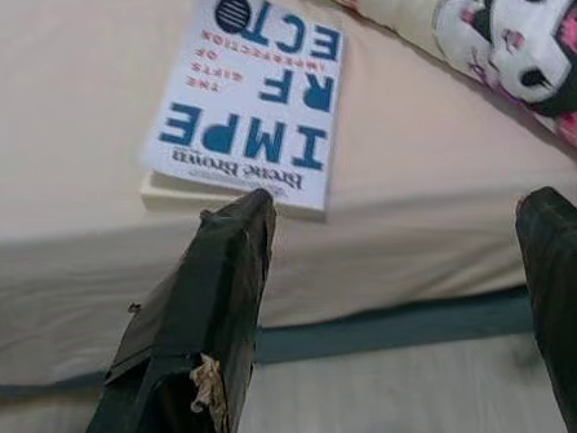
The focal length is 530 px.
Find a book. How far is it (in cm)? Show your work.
Pixel: (245, 118)
Edges: (166, 90), (334, 108)
Span in the image = √((334 − 166)² + (108 − 90)²) = 169 px
Actual span ≈ 14.3 cm
Depth = focal length × actual span ÷ span in the image = 530 × 14.3 ÷ 169 = 44.8 cm
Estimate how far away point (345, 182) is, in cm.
43.9
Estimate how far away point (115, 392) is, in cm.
6.2
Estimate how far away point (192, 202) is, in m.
0.419
